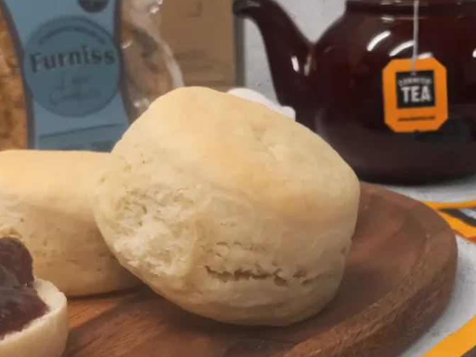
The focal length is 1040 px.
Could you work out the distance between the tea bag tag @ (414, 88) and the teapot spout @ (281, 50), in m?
My estimate is 0.065 m.
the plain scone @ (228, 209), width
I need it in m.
That'd be about 0.065 m.
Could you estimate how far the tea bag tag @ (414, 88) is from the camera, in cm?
I'd estimate 43.3 cm.
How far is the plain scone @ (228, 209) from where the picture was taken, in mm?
It's 306 mm away.
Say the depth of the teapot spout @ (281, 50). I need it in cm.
The camera is 46.2 cm from the teapot spout @ (281, 50).
